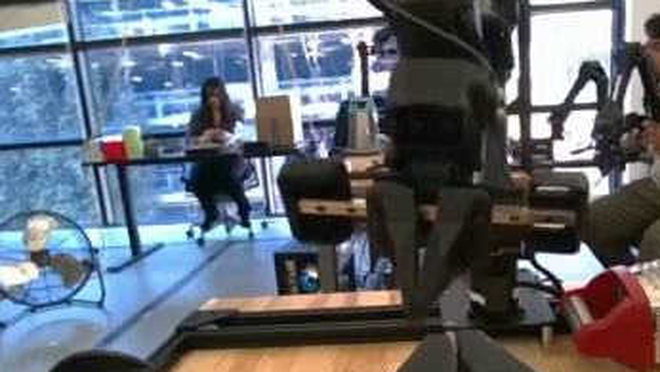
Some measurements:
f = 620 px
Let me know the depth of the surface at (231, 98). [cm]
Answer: 474.2 centimetres
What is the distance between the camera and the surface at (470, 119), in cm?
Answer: 35.0 centimetres
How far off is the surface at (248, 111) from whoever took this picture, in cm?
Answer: 460.1 centimetres
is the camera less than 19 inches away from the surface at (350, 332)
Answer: No
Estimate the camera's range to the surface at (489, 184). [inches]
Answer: 14.6 inches
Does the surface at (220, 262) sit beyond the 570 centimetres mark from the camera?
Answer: No
